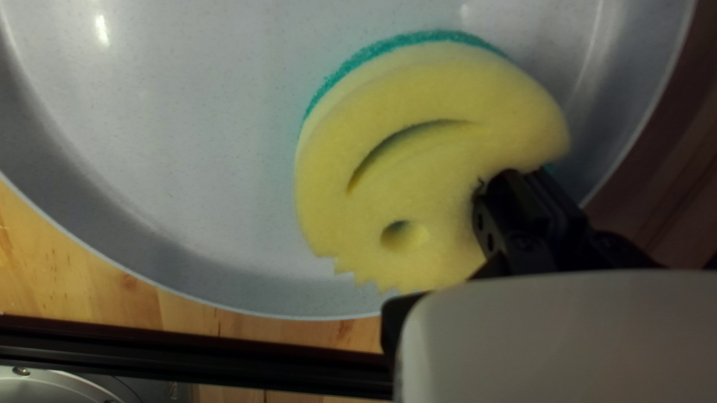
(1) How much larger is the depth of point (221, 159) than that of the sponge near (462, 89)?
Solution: around 0.047 m
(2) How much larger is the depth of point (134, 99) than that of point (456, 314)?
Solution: around 0.086 m
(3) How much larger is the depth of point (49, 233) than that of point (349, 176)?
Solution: around 0.061 m
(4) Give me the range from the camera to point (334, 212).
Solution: around 0.149 m
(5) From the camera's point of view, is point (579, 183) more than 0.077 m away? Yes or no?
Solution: yes
